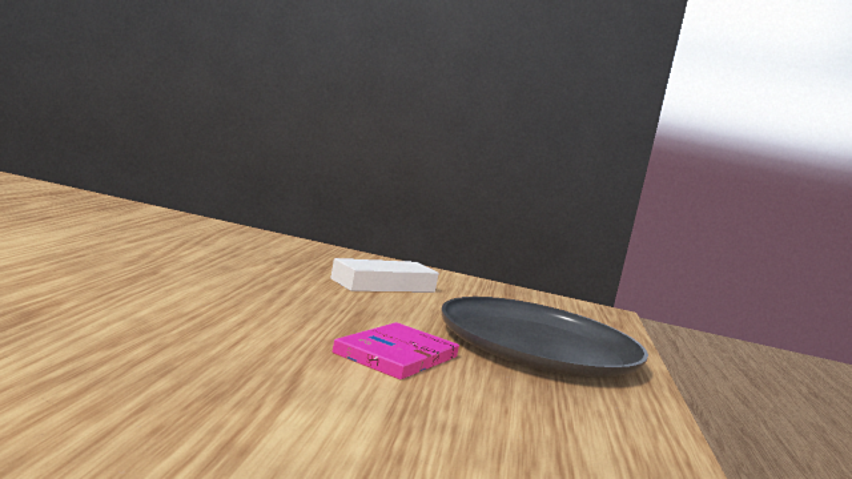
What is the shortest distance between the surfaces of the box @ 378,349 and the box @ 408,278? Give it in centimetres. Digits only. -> 9.6
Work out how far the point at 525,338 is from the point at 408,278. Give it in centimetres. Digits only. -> 12.0
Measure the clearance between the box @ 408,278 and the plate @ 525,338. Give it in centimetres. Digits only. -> 5.6
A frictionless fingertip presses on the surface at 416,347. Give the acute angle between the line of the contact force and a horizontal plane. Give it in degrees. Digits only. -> 90
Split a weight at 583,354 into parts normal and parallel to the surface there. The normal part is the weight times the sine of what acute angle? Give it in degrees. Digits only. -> 90
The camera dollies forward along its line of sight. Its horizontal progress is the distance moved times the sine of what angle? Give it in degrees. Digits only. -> 81
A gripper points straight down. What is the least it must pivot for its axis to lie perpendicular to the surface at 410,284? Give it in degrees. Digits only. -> 89
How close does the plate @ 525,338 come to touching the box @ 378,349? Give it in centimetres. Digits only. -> 1.1
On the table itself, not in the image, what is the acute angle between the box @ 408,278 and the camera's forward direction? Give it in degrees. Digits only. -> 52
